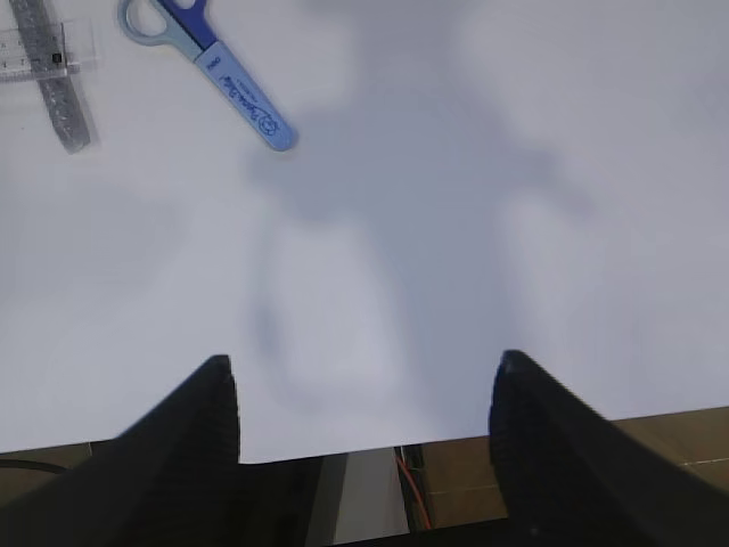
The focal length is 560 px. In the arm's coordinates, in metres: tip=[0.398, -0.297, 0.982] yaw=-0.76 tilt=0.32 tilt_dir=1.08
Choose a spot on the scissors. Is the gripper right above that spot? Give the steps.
Scissors: at (188, 31)
Where the gripper would land: (384, 254)
Gap right in the picture ≈ -0.108 m
Gap up in the picture ≈ 0.122 m
Picture right, in the arm's axes = (cos(yaw), sin(yaw)) = (cos(-0.76), sin(-0.76)) = (0.725, -0.689)
Picture up, in the arm's axes = (-sin(yaw), cos(yaw)) = (0.689, 0.725)
Move = gap right × picture right + gap up × picture up = -0.108 × (0.725, -0.689) + 0.122 × (0.689, 0.725) = (0.006, 0.163) m
Goal = tip + move = (0.398, -0.297) + (0.006, 0.163) = (0.404, -0.134) m
Distance to move = √(0.006² + 0.163²) = 0.163 m
Lined up (within 0.02 m)? 0.163 ≥ 0.02, so no
